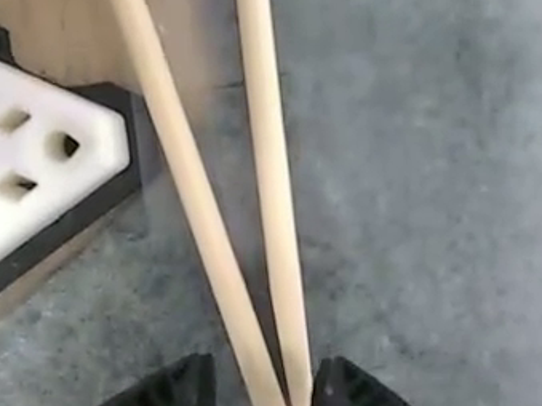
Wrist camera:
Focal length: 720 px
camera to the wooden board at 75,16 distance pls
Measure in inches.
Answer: 5.0 in
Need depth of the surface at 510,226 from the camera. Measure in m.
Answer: 0.134 m
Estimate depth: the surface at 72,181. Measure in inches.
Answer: 4.5 in
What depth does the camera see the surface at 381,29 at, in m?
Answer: 0.126 m
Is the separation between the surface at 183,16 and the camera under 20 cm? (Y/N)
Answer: Y
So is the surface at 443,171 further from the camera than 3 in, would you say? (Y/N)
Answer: Y
